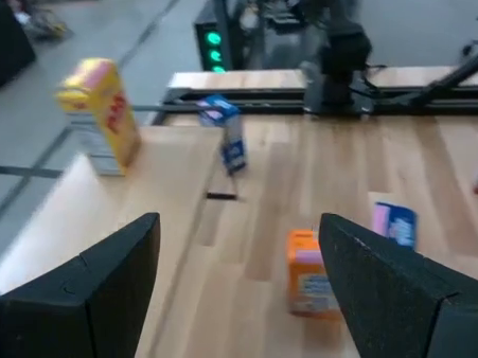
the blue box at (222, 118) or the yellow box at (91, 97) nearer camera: the yellow box
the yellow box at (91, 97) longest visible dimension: 13.5 cm
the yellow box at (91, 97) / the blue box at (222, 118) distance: 22.7 cm
